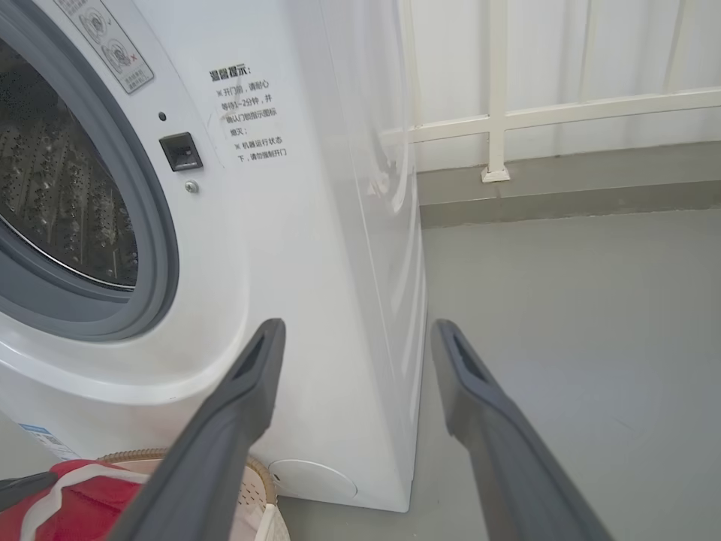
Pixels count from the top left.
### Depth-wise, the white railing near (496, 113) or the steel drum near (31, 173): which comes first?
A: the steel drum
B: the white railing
A

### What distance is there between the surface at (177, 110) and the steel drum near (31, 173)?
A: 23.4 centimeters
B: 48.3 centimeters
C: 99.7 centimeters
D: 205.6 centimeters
B

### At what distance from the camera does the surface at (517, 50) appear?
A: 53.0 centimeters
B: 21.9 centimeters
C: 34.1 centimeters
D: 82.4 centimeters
D

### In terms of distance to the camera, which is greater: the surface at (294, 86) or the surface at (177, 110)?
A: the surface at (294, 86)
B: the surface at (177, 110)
B

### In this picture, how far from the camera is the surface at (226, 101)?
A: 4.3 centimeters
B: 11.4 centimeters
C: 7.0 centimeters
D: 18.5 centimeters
D

